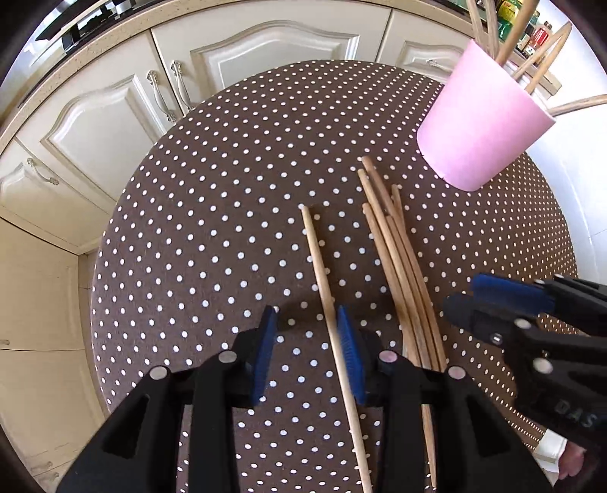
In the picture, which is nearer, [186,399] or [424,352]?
[186,399]

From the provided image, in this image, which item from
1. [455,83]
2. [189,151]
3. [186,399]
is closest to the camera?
[186,399]

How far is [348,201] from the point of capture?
149mm

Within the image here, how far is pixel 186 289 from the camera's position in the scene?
12.7 centimetres

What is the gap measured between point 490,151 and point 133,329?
0.885 ft

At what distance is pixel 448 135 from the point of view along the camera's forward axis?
13.2 centimetres

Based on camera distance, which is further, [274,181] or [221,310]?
[274,181]

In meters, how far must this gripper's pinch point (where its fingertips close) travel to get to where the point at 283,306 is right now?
0.013

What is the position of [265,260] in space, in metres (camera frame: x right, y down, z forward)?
(-0.023, 0.004, 0.135)

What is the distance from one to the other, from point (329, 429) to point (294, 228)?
0.126 meters

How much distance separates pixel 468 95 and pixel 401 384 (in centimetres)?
16.4

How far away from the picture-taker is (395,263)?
0.132 m

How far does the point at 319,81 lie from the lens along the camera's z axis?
182mm

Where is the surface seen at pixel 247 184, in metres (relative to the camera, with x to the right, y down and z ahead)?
(-0.038, -0.046, 0.147)

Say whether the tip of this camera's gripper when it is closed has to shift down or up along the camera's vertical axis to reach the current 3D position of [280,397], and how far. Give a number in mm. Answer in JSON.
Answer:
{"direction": "down", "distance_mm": 47}

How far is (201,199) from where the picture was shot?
0.143 meters

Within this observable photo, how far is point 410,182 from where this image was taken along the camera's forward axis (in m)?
0.157

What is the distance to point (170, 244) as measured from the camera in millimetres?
133

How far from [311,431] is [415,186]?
0.183 m

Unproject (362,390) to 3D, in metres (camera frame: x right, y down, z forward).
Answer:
(0.018, 0.043, 0.063)

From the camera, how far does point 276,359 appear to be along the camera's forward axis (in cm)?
12.1

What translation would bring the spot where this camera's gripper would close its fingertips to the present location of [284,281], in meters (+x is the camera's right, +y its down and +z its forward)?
(-0.012, -0.019, 0.002)

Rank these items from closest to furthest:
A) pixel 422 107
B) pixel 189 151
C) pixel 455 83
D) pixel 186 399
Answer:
pixel 186 399 → pixel 455 83 → pixel 189 151 → pixel 422 107

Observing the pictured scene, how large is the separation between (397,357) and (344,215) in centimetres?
9.6

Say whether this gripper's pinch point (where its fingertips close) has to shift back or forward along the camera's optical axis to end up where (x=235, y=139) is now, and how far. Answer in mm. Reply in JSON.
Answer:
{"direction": "forward", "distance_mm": 25}

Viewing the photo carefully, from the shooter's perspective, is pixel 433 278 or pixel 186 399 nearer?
pixel 186 399

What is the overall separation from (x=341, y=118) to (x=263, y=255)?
0.426 feet
